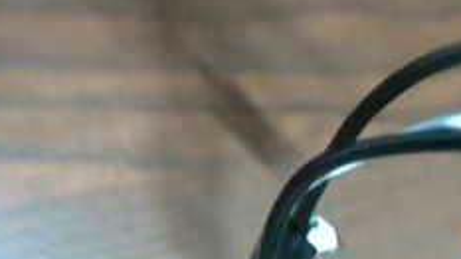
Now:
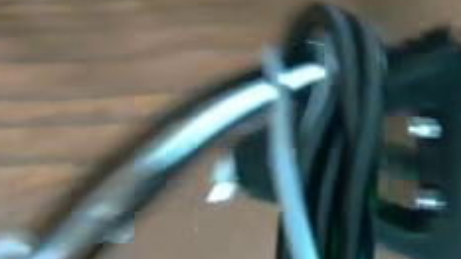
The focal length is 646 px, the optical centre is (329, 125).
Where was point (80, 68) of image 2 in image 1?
[160, 27]
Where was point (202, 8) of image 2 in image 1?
out of view
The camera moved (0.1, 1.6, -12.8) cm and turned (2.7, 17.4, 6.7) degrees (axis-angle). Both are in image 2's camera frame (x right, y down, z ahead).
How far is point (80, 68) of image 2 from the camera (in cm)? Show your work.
Same point in image 1: (160, 27)
Lens distortion: small
Without the rotation = (160, 27) rotated by (-2.7, -17.4, -6.7) degrees = (-84, 82)
Shift in x = -84 − 80 = -164 px
Pixels from centre = -84 − 329 = -413 px
Depth = (focal length × move right − pixels from centre × move ahead) / shift = (646 × 0.1 − (-413) × (-12.8)) / (-164) = (64.6 − 5286.4) / (-164) = -5221.8 / (-164) = 31.8 cm
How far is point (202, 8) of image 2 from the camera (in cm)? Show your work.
Same point in image 1: out of view, so can't triangulate
Estimated depth ≈ 38.5 cm
